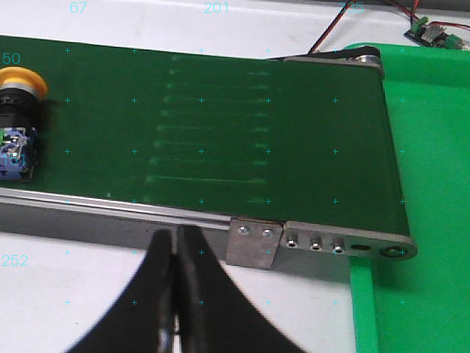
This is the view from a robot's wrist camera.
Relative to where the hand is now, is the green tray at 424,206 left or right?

I'm going with right.

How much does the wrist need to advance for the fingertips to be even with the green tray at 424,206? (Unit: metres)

0.222 m in the pointing direction.

